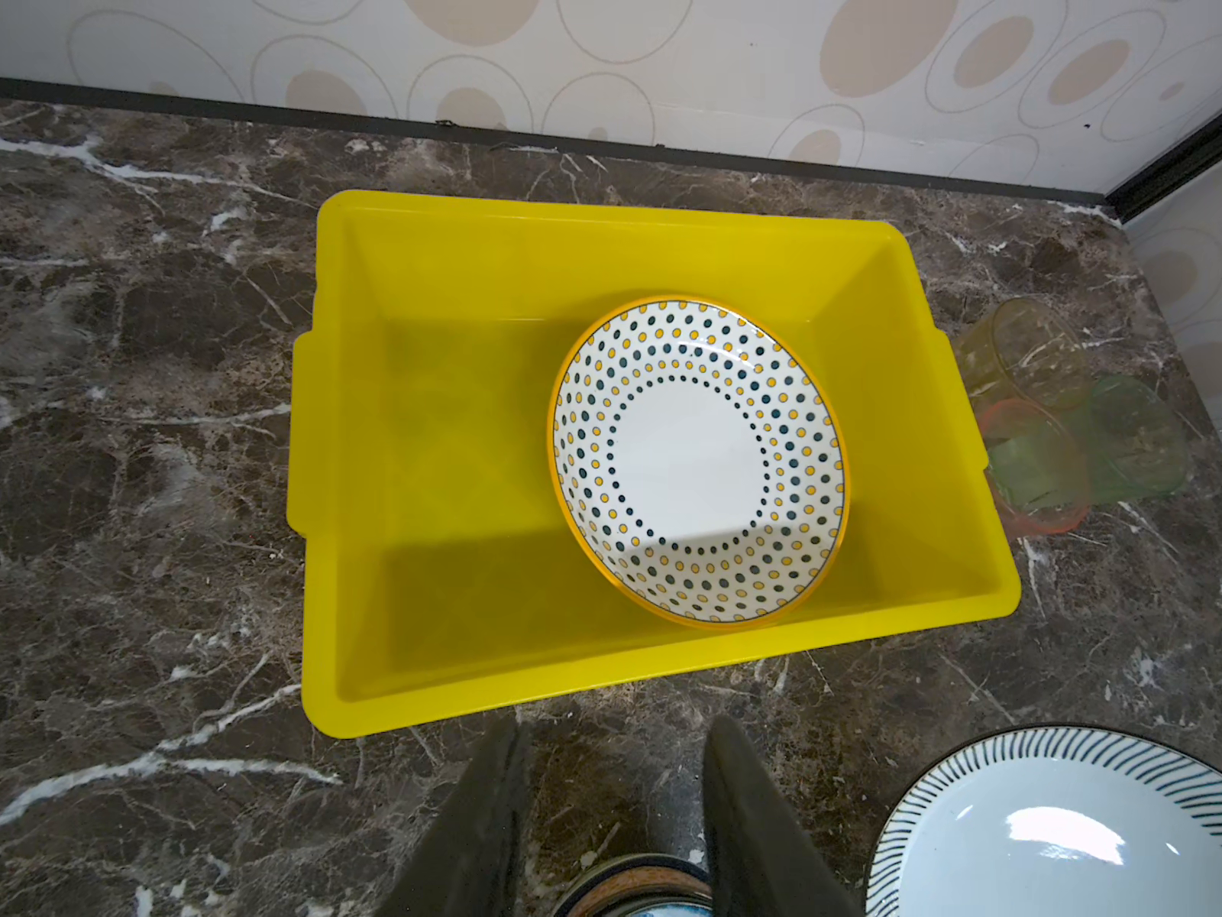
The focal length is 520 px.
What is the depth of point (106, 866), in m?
0.24
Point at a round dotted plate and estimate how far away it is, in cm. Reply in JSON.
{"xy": [697, 441], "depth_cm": 35.1}
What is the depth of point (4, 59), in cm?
35.4
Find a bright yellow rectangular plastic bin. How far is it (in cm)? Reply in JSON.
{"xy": [463, 613], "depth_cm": 30.5}
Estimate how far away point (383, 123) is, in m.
0.41
